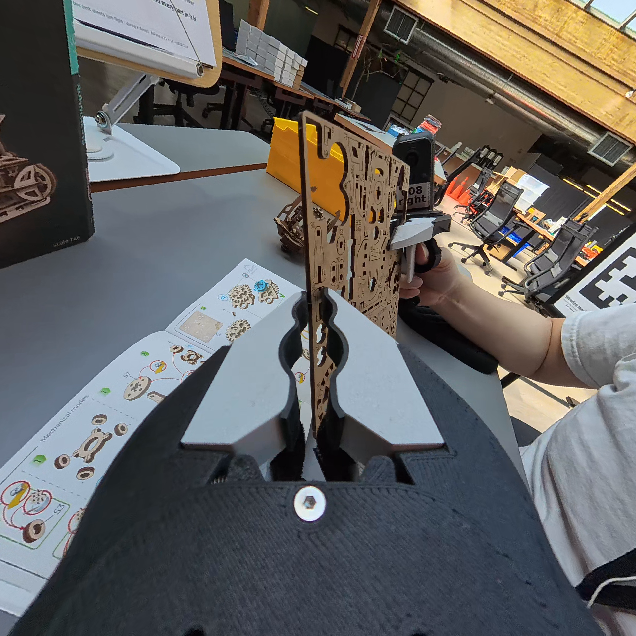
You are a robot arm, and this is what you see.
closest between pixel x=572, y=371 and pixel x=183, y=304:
pixel x=183, y=304
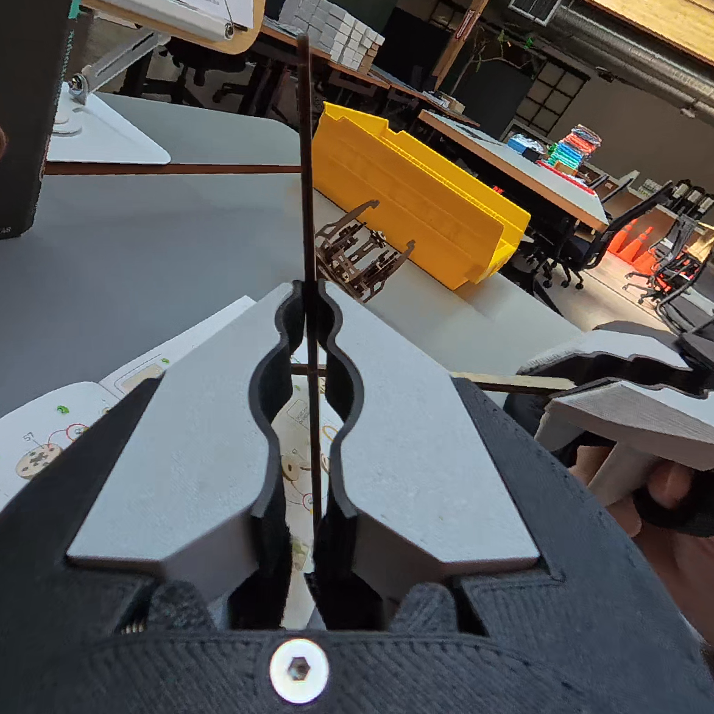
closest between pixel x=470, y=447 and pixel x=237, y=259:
pixel x=470, y=447
